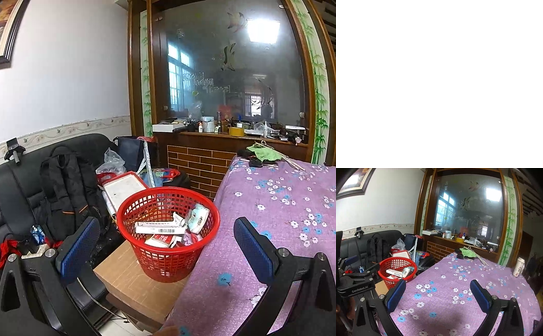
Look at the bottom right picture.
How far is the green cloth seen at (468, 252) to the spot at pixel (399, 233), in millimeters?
1149 mm
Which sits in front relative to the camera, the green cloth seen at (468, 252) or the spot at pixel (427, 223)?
the green cloth seen at (468, 252)
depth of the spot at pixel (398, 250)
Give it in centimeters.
102.2 cm
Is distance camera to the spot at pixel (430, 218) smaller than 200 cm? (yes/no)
yes
